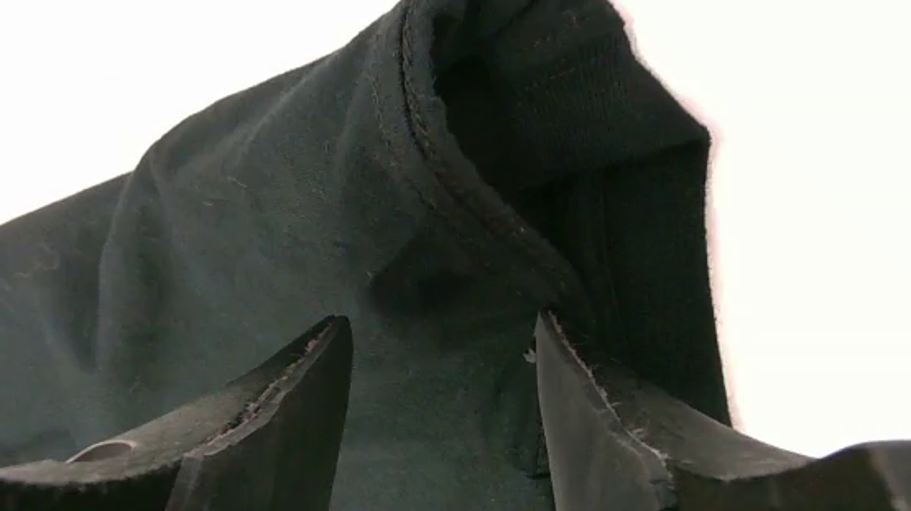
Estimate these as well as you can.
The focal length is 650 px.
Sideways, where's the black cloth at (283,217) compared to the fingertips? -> It comes to 3.2 centimetres to the left.
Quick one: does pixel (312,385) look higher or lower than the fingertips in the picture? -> In the picture, pixel (312,385) appears lower than the fingertips.
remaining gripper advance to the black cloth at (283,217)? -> Approx. 0.8 centimetres.
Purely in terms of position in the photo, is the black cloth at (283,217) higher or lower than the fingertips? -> In the photo, the black cloth at (283,217) appears higher than the fingertips.
